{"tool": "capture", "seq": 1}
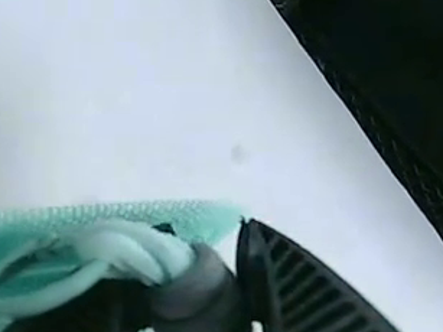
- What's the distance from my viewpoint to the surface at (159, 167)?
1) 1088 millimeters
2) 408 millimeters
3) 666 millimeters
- 2
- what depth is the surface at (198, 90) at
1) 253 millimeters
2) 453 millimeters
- 2
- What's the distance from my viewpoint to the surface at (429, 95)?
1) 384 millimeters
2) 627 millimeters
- 2
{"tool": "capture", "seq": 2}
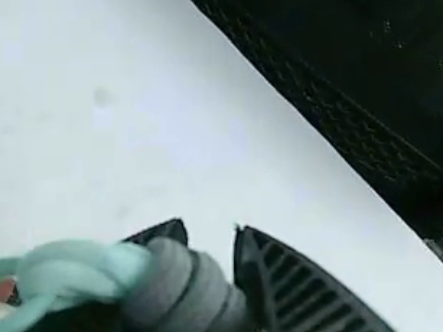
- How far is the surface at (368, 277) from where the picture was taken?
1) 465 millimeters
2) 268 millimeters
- 1
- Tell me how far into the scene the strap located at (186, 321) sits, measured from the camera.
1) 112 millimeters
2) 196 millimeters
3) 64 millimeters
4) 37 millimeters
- 1
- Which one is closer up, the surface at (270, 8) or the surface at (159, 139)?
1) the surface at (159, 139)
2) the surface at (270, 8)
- 1
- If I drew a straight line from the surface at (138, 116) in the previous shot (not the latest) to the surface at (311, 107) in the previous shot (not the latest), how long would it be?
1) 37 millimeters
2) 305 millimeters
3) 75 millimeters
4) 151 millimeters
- 4
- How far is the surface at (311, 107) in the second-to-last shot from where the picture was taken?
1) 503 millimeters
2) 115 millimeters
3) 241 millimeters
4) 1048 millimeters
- 1
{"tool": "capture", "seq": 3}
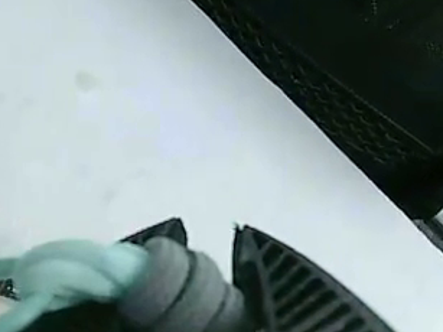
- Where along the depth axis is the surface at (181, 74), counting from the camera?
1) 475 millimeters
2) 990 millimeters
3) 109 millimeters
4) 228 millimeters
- 1
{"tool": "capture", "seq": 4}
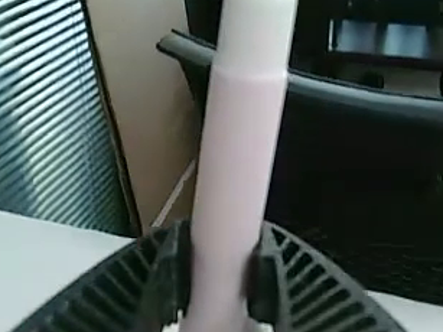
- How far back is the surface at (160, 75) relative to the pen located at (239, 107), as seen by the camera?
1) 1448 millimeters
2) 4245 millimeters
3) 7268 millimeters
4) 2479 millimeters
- 1
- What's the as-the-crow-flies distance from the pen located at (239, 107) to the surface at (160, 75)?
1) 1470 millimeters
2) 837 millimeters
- 1
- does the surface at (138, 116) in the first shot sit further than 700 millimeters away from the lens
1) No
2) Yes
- 1
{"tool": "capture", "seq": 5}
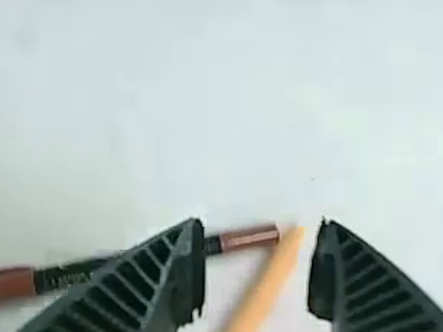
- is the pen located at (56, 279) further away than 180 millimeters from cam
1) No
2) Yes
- 2
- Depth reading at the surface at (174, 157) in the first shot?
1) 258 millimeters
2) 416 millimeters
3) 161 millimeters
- 2
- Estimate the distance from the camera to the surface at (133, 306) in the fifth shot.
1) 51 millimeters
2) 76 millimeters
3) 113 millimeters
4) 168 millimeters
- 3
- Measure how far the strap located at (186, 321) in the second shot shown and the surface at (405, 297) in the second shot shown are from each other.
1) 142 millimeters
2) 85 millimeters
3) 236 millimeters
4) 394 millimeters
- 4
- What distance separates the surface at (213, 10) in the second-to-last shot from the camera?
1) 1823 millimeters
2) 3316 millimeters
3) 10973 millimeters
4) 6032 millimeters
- 1
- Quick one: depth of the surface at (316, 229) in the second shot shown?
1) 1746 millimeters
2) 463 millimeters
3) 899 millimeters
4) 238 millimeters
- 2
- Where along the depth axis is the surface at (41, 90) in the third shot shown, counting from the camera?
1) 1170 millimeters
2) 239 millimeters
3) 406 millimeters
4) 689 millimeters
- 3
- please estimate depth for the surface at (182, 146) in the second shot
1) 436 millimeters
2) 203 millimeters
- 1
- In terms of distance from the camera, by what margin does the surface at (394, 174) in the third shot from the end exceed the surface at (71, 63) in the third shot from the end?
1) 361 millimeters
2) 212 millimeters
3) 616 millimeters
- 1
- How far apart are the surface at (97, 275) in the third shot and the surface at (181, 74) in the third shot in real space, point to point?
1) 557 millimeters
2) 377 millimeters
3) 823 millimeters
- 2
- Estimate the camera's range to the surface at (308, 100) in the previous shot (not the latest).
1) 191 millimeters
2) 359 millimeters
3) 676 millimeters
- 3
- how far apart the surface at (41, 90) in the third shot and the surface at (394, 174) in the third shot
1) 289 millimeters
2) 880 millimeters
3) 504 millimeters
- 3
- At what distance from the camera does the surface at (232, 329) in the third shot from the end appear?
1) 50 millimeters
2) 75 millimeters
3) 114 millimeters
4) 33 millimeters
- 3
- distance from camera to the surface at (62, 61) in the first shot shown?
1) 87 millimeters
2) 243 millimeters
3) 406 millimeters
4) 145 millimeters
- 3
